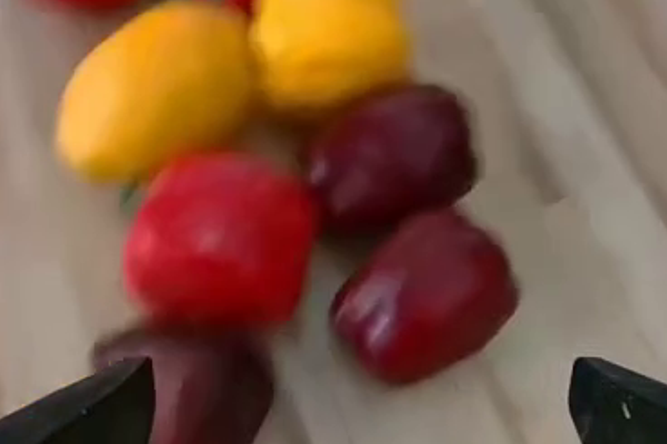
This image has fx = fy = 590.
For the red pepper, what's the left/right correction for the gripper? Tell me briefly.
Close to 0.048 m left.
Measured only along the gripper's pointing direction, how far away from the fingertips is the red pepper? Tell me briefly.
About 0.126 m along the axis.
